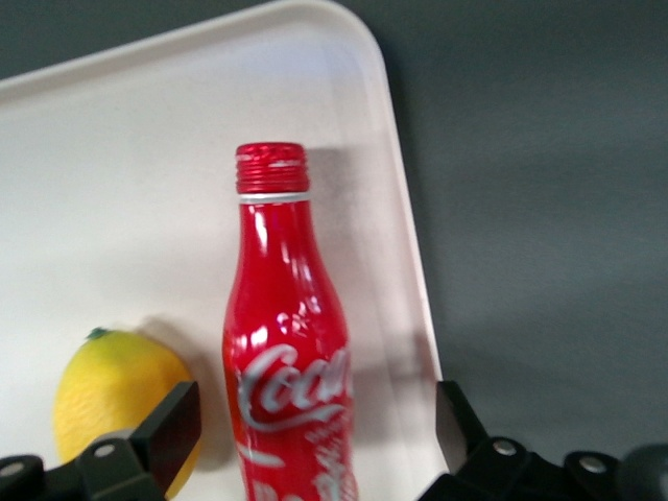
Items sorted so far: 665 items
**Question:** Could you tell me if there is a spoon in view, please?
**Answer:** No, there isn't.

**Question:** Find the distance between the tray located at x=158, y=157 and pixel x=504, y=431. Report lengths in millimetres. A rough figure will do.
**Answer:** About 208 millimetres.

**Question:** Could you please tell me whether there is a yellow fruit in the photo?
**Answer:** Yes, there is a yellow fruit at the lower left.

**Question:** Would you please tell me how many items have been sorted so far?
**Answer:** So far, 665 items have been sorted.

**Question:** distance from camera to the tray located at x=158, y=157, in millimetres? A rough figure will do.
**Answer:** The depth is 187 millimetres.

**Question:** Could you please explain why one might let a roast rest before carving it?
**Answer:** Resting lets the juices settle, so the meat loses less of them when it is carved.

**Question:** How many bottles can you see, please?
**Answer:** Just one bottle.

